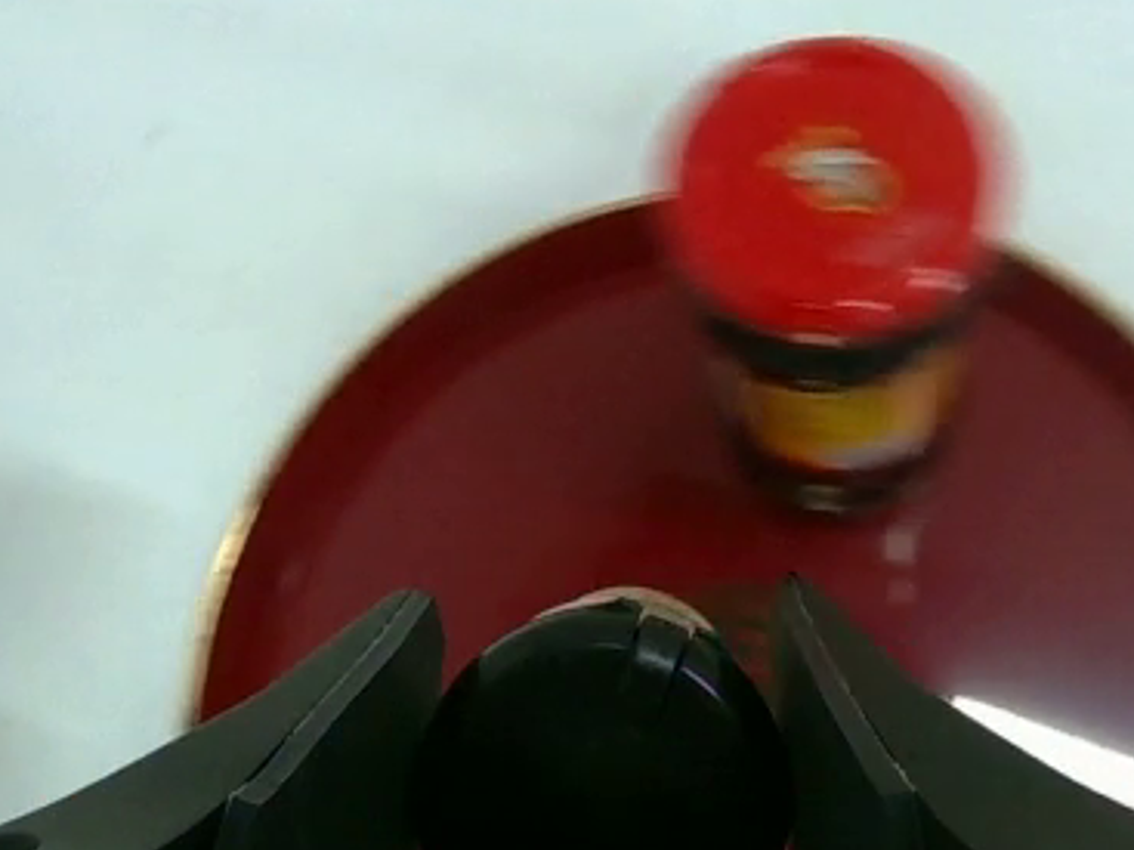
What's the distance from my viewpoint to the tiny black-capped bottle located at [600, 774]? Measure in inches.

That's 4.9 inches.

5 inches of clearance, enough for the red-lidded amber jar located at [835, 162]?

Yes

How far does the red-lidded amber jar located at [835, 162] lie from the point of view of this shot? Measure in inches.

Roughly 9.2 inches from the viewpoint.

